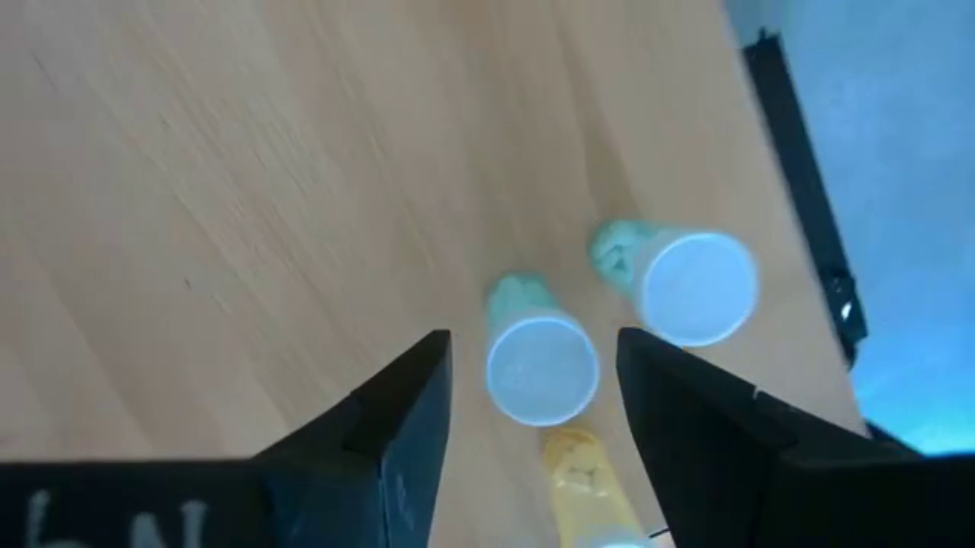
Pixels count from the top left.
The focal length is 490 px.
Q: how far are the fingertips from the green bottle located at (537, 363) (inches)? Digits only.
0.1
